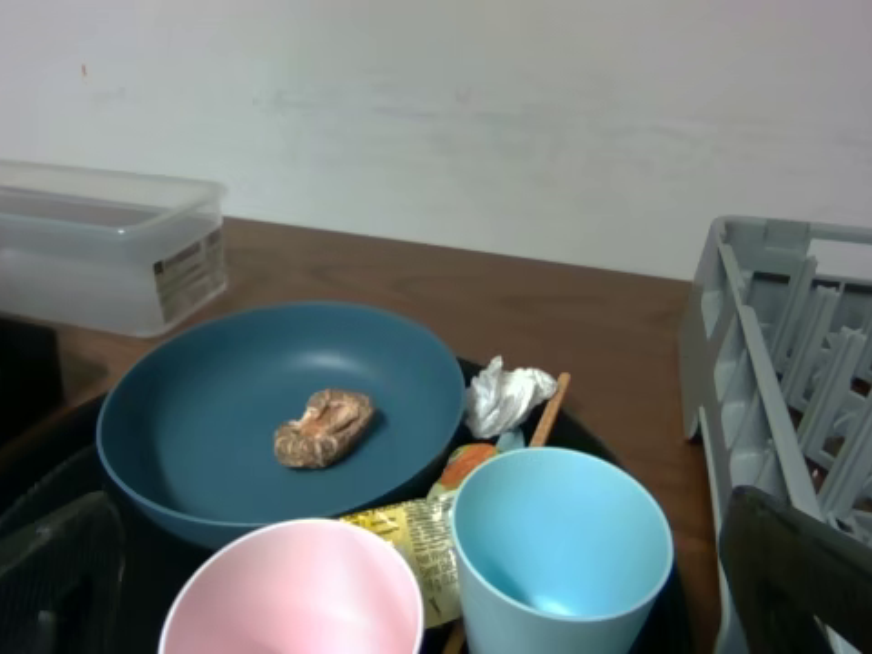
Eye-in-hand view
### my fingertips and the pink cup seen at <307, 589>, less than 0.2 m apart? Answer yes or no.
yes

### What's the along-axis gap between the gripper tips and the blue plate seen at <198, 406> (metres)? Round it.
0.25

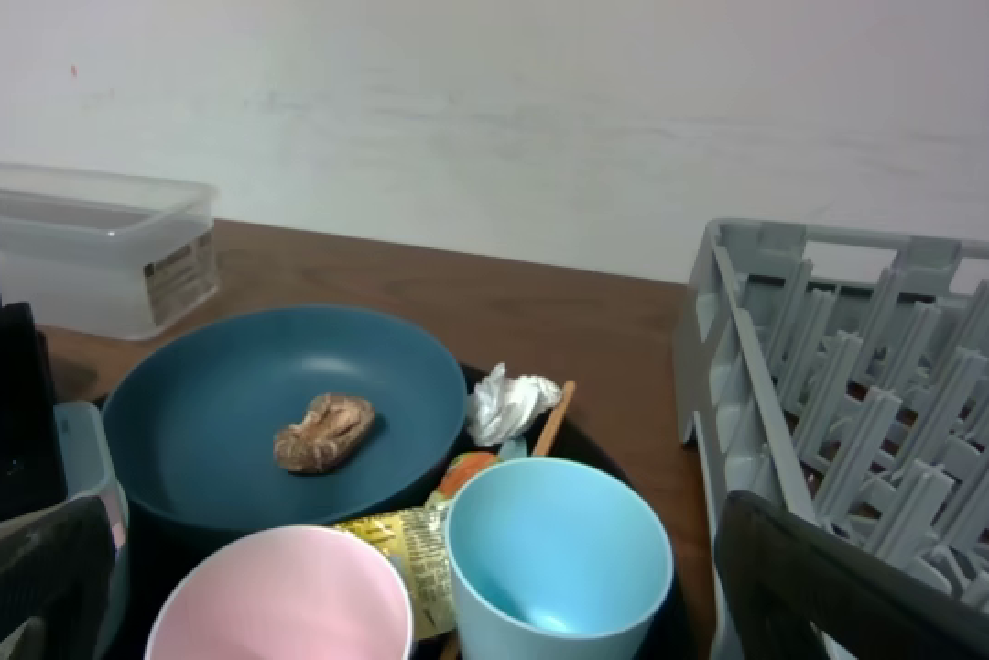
### my fingertips and the pink cup seen at <295, 596>, less than 0.31 m apart? Answer yes or no.
yes

### What's the along-axis gap between the gripper tips and the blue plate seen at <226, 385> (metres)? Round it.
0.28

